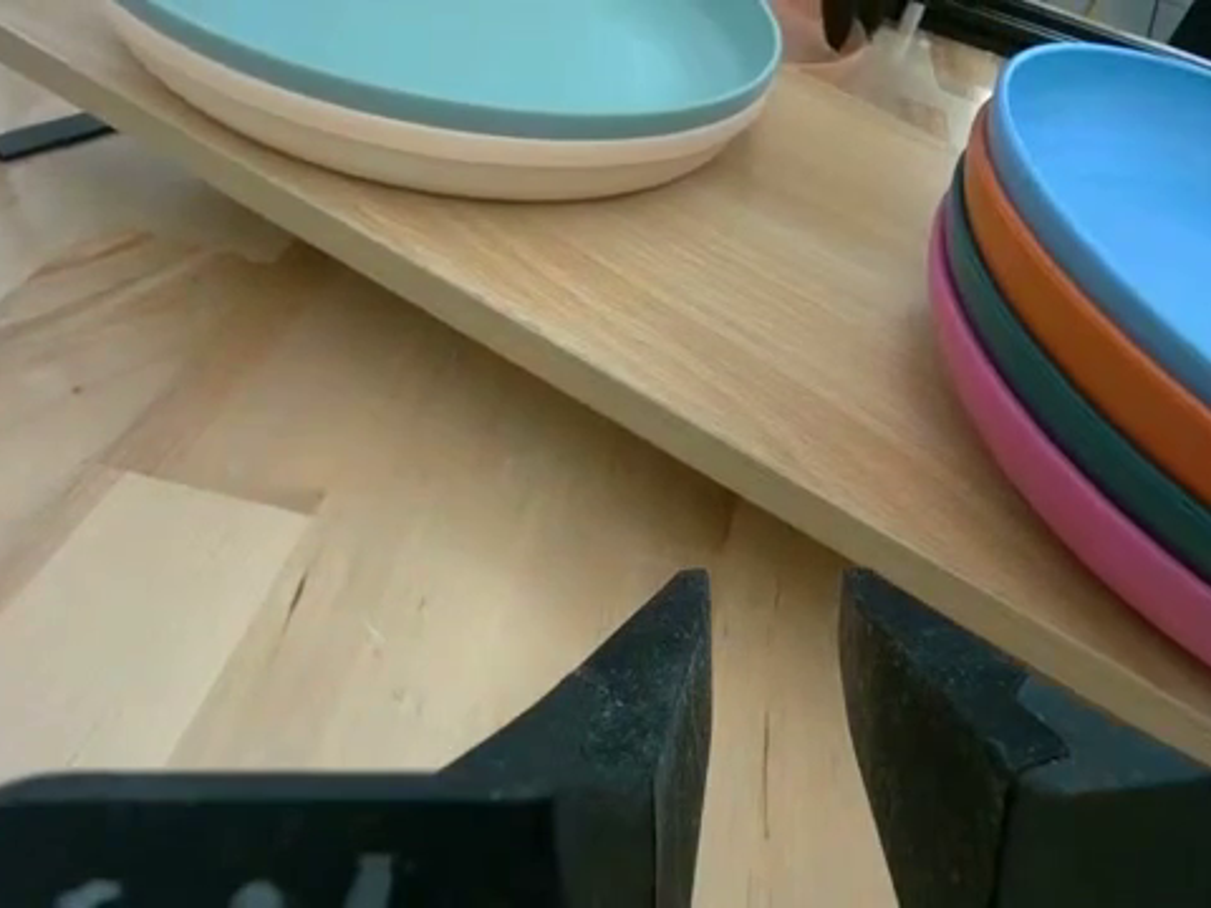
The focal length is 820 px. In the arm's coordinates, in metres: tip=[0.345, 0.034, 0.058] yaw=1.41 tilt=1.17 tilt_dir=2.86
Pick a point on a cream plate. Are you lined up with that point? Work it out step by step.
Cream plate: pixel (447, 157)
Spot straight below the gripper: (665, 808)
Offset right in the image: about -0.070 m
Offset up in the image: about 0.112 m
Image right, in the arm's axes = (cos(yaw), sin(yaw)) = (cos(1.41), sin(1.41)) = (0.160, 0.987)
Image up, in the arm's axes = (-sin(yaw), cos(yaw)) = (-0.987, 0.160)
Move = offset right * image right + offset up * image up = -0.070 * (0.160, 0.987) + 0.112 * (-0.987, 0.160) = (-0.122, -0.051) m
Goal = tip + move = (0.345, 0.034) + (-0.122, -0.051) = (0.223, -0.017) m
Distance to move = sqrt((-0.122)^2 + (-0.051)^2) = 0.132 m
Lined up (within 0.02 m)? 0.132 >= 0.02, so no
